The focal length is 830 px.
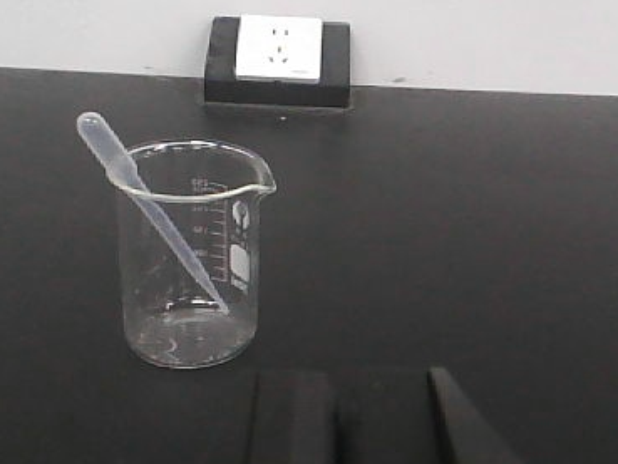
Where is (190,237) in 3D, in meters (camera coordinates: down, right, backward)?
(0.002, -0.055, -0.388)

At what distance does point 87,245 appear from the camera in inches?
22.10

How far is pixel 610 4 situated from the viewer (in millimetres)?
874

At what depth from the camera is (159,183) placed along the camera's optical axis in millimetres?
440

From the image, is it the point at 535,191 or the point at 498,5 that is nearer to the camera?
the point at 535,191

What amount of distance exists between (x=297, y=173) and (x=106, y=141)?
1.034 feet

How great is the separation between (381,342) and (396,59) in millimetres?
526

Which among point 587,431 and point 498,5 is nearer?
point 587,431

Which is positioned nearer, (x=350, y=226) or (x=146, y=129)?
(x=350, y=226)

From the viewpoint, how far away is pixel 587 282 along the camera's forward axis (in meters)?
0.525

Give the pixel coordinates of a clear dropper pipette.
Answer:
(154, 218)

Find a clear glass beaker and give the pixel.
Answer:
(191, 255)

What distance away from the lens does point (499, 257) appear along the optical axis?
0.551 meters

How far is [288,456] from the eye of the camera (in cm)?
9.6

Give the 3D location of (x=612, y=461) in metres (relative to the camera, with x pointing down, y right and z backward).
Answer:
(0.103, 0.136, -0.371)

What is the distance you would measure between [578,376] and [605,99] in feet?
1.810

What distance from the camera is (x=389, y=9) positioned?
2.897 feet

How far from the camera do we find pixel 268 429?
0.101 metres

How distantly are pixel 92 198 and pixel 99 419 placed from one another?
284 mm
